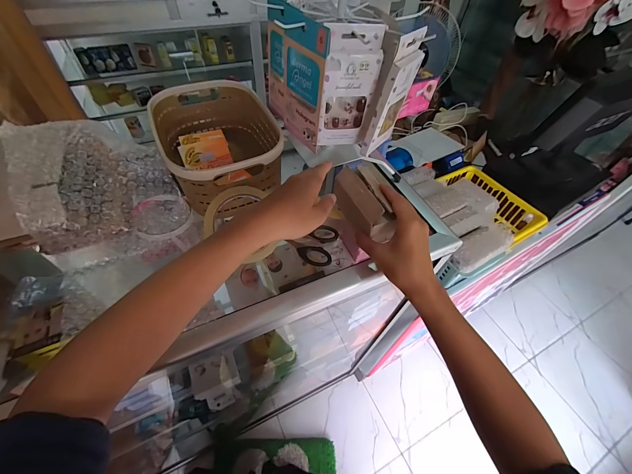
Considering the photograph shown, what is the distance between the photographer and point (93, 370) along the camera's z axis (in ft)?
0.70

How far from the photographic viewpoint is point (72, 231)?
328 millimetres

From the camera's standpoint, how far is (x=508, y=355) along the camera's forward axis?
133.3 centimetres

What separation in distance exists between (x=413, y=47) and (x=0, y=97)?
1113 millimetres

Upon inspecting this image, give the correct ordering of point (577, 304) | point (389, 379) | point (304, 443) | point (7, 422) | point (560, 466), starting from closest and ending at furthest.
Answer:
point (7, 422), point (560, 466), point (304, 443), point (389, 379), point (577, 304)

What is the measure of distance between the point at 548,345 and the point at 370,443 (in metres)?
0.99

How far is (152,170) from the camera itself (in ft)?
1.18

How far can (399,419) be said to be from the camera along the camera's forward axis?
116.2 centimetres

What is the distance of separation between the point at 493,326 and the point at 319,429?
3.215 ft

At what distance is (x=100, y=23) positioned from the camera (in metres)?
1.28

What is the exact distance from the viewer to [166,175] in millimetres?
368

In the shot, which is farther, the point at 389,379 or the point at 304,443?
the point at 389,379

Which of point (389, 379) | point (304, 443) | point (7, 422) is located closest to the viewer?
point (7, 422)

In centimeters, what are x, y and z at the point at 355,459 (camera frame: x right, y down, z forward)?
(15.2, 85.8, 107.5)

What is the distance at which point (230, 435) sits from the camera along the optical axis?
3.435ft

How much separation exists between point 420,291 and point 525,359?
1.43 metres

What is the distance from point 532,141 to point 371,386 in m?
1.08

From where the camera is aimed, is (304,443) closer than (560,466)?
No

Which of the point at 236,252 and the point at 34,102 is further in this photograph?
the point at 34,102

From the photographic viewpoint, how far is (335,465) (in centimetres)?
105.1

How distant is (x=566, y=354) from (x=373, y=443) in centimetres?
102.9

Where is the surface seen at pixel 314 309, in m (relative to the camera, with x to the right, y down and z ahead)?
(-0.002, 0.094, 0.361)

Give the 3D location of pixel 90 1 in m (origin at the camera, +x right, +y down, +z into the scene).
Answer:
(-0.992, -1.037, 1.228)
